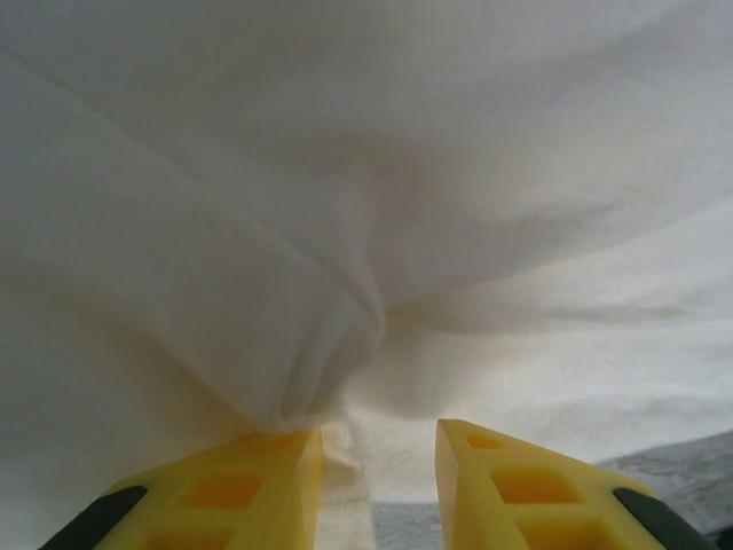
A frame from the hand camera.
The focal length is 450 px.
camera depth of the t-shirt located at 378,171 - 7.5 centimetres
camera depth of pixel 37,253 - 6.0 centimetres
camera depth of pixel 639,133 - 8.5 centimetres
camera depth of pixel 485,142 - 7.9 centimetres
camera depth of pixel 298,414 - 9.4 centimetres
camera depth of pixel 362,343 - 8.9 centimetres
